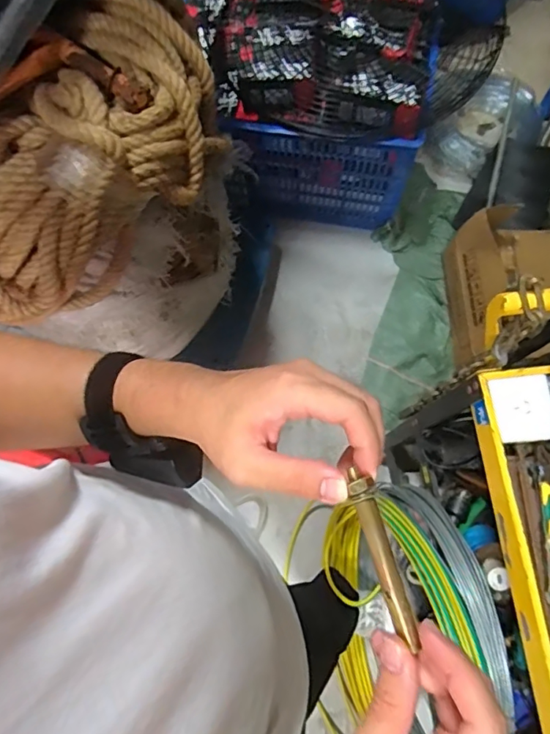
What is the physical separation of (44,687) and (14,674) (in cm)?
1.6

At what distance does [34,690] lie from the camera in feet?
0.710

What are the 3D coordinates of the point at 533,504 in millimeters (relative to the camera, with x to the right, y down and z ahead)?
(329, 173, 638)

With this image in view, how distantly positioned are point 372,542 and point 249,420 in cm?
9.2

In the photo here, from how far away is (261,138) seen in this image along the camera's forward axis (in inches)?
47.75

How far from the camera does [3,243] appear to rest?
0.703m

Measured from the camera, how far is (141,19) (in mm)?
700

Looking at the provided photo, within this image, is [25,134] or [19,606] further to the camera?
[25,134]

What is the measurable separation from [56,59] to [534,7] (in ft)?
5.314

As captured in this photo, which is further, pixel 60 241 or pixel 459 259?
pixel 459 259

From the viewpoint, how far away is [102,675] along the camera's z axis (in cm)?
24.5

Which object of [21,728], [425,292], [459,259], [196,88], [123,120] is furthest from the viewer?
[425,292]

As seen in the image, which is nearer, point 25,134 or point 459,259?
point 25,134

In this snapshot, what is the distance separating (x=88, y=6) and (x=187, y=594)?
30.35 inches

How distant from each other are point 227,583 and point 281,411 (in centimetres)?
14.8

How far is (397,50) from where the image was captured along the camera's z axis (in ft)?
3.508

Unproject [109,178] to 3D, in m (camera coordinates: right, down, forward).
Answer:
(-0.215, -0.247, 0.670)

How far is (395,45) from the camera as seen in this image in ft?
3.519

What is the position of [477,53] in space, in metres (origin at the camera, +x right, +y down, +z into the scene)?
(0.623, -0.964, 1.499)

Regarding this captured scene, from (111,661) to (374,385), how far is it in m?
1.209

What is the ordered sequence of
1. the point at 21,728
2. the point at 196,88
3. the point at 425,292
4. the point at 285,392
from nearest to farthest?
the point at 21,728, the point at 285,392, the point at 196,88, the point at 425,292

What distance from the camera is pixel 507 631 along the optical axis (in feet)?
2.932

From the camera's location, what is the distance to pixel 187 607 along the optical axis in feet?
1.015
